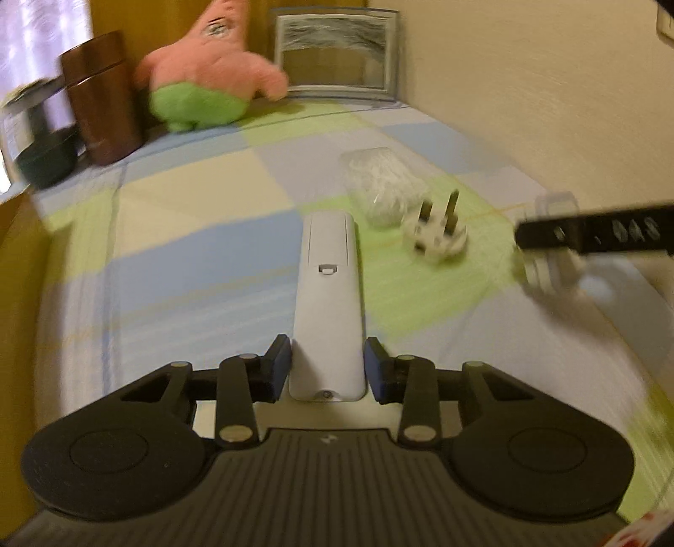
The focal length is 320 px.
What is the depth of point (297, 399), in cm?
14.7
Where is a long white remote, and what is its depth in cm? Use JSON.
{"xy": [328, 294], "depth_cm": 17.8}
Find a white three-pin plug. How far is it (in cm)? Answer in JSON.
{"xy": [439, 235], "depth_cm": 21.3}
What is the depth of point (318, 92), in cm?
46.4
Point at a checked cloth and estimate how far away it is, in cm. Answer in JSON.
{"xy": [189, 260], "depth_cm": 22.4}
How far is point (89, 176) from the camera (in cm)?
33.6
